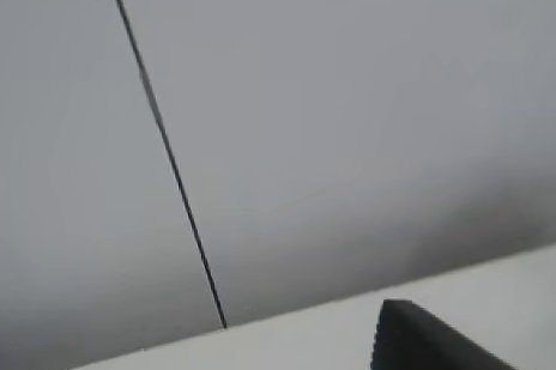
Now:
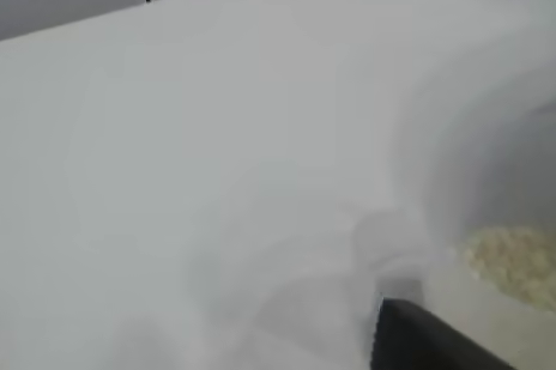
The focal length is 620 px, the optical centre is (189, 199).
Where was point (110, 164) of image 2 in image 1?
out of view
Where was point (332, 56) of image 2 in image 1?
out of view
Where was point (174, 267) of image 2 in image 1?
out of view
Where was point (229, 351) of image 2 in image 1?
out of view
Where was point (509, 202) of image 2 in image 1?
out of view
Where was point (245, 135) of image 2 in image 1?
out of view
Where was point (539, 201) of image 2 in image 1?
out of view
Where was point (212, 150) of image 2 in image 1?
out of view
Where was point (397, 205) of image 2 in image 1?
out of view
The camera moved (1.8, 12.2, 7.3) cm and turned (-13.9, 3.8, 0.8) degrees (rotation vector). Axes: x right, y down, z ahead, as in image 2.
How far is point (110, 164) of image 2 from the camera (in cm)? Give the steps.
Match in image 1: out of view, so can't triangulate
Depth by eye ≈ 31.4 cm
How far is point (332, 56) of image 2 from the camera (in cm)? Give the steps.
Match in image 1: out of view, so can't triangulate
Depth by eye ≈ 34.3 cm
